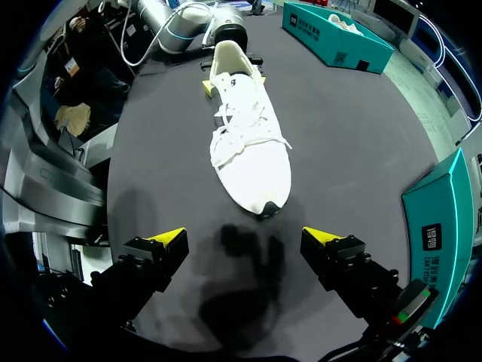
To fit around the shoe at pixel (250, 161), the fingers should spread 86 mm.
